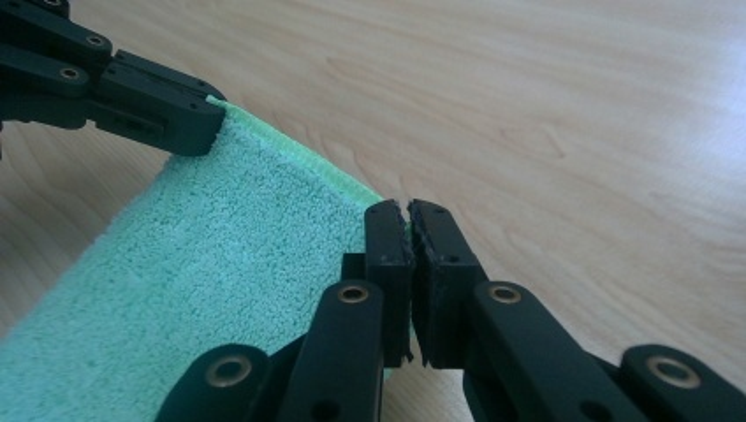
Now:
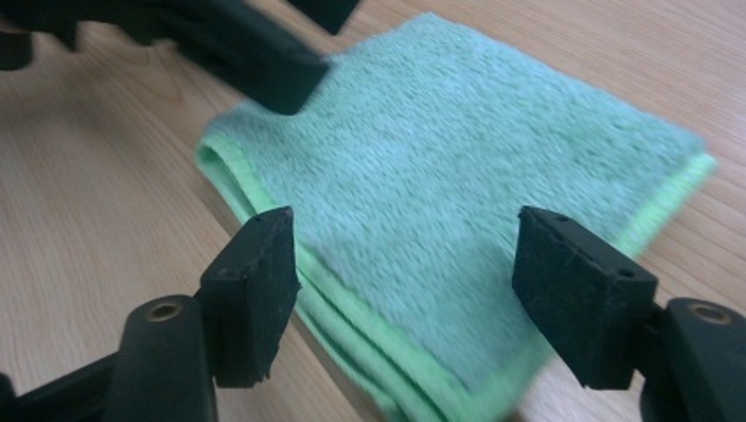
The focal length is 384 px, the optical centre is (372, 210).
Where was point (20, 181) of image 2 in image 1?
out of view
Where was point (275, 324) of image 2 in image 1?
on the gripper
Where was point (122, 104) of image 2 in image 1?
out of view
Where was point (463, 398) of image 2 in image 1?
out of view
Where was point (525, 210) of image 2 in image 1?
moved
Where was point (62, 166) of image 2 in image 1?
out of view
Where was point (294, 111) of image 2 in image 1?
moved
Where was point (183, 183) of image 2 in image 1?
out of view
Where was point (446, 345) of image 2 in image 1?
out of view
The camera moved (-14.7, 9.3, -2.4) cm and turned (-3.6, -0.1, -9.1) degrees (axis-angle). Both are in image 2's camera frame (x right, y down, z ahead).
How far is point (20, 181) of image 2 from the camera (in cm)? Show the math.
In image 1: out of view, so can't triangulate
Depth ≈ 15.9 cm
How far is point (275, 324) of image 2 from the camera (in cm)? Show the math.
In image 1: it moves with the camera, so can't triangulate
Depth ≈ 7.6 cm
